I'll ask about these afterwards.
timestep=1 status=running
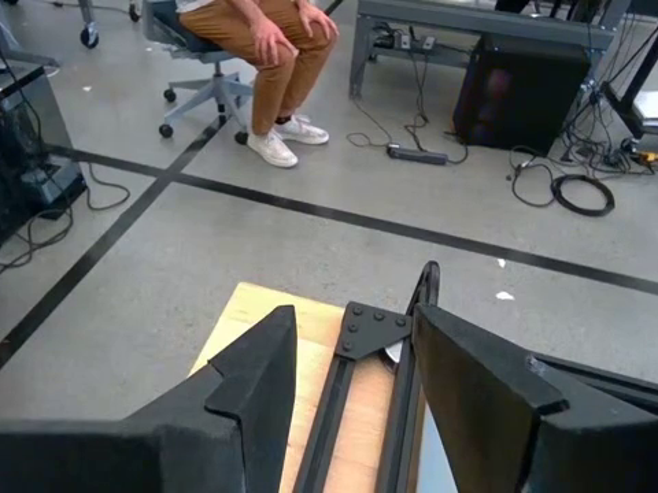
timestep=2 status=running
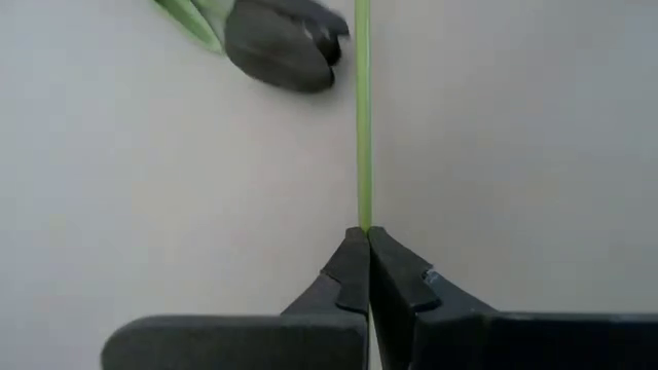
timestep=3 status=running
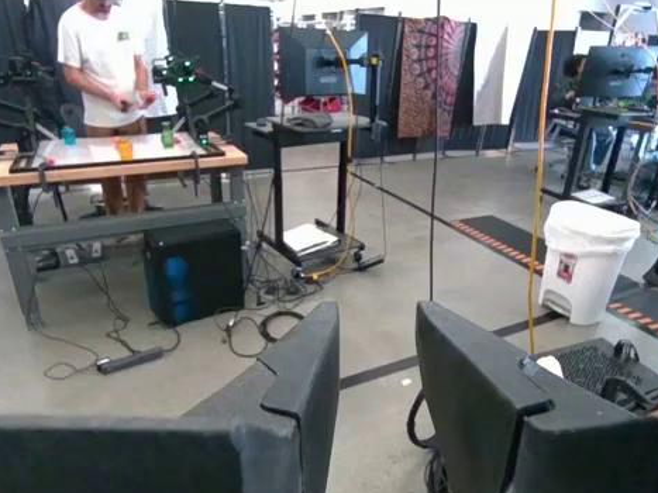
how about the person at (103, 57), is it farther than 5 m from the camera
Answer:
No.
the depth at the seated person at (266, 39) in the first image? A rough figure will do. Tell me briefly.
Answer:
1.5 m or so.
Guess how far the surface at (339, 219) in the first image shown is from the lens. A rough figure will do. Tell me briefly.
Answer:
Close to 1.8 m.
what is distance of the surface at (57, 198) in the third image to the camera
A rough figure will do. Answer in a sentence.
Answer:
That's 3.0 m.
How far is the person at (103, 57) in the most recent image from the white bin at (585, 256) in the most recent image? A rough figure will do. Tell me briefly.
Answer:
About 2.8 m.
